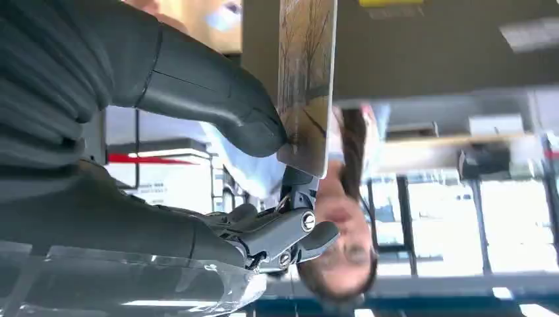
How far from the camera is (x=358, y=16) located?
334 mm

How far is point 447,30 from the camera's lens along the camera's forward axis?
1.022 ft

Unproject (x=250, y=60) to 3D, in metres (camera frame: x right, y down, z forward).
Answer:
(-0.034, -0.112, 0.318)

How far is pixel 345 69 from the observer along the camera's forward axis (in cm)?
30.4

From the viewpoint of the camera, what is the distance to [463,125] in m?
2.736

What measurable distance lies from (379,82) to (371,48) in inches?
1.86

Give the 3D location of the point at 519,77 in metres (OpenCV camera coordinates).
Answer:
(0.234, -0.081, 0.276)

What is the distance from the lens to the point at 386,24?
325 mm

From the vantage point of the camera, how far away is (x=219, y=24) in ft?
1.732

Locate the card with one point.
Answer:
(305, 86)

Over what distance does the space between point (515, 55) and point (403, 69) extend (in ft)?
0.365

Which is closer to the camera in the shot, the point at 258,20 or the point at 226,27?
the point at 258,20

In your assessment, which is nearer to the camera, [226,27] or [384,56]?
[384,56]

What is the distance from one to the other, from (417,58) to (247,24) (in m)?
0.198

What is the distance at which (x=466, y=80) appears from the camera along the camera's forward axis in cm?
28.2

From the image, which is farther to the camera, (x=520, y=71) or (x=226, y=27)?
(x=226, y=27)

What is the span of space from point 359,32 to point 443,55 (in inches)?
3.66

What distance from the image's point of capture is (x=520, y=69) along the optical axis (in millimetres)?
279
